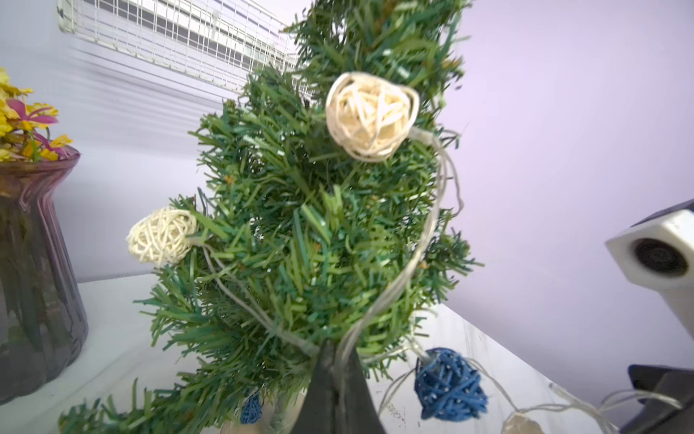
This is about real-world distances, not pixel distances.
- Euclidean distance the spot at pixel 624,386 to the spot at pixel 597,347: 0.069 meters
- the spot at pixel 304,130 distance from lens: 0.127 meters
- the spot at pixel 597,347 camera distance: 0.483 meters
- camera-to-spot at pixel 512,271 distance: 0.565 meters
